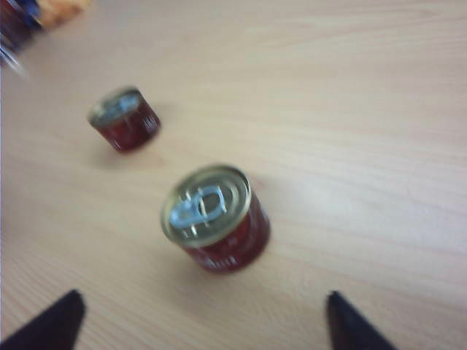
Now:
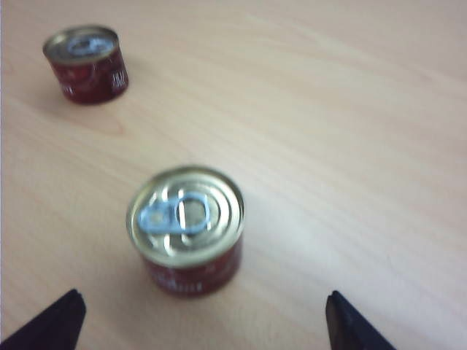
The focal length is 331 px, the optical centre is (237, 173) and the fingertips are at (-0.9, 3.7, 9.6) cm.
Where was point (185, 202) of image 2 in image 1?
[204, 197]
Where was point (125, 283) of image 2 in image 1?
[180, 273]
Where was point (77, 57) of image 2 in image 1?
[114, 119]
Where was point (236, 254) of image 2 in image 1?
[256, 225]
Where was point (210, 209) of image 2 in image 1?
[224, 196]
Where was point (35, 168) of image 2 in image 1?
[104, 210]
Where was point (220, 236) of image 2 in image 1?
[234, 214]
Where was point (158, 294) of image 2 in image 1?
[206, 275]
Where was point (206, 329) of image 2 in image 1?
[250, 292]
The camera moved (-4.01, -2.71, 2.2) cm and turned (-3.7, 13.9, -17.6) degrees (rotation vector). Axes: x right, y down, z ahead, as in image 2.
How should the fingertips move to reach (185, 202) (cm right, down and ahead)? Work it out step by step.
Match in image 1: (204, 197)
Lens distortion: small
Without the rotation = (204, 197) rotated by (3.7, -13.9, 17.6) degrees = (118, 152)
Parallax in x = 118 - 185 = -67 px
Pixels from centre = 118 - 237 = -119 px
Depth = (focal length * move right - pixels from centre * move ahead) / parallax = (331 * (-4.01) - (-119) * 2.2) / (-67) = (-1327.31 - (-261.8)) / (-67) = -1065.51 / (-67) = 15.9 cm
Right of the camera = (x - centre x) * depth / focal length = (185 - 237) * 15.9 / 331 = -2.5 cm
Down from the camera = (y - centre y) * depth / focal length = (202 - 173) * 15.9 / 331 = 1.4 cm
Offset = (right, down, depth) - fingertips = (-2.5, 1.4, 15.9) - (-0.9, 3.7, 9.6) = (-1.6, -2.3, 6.3) cm
If I closed now, would that point be between the fingertips? no
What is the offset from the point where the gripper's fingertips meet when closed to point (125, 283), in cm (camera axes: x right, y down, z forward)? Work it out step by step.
Match in image 1: (180, 273)
Lens distortion: small
Without the rotation = (180, 273) rotated by (3.7, -13.9, 17.6) degrees = (68, 222)
Parallax in y = 222 - 283 = -61 px
Pixels from centre = 222 - 173 = 49 px
Depth = (focal length * move down - pixels from centre * move ahead) / parallax = (331 * (-2.71) - 49 * 2.2) / (-61) = (-897.01 - 107.8) / (-61) = -1004.81 / (-61) = 16.5 cm
Right of the camera = (x - centre x) * depth / focal length = (125 - 237) * 16.5 / 331 = -5.6 cm
Down from the camera = (y - centre y) * depth / focal length = (283 - 173) * 16.5 / 331 = 5.5 cm
Offset = (right, down, depth) - fingertips = (-5.6, 5.5, 16.5) - (-0.9, 3.7, 9.6) = (-4.7, 1.8, 6.9) cm
If I closed now, would that point be between the fingertips? no
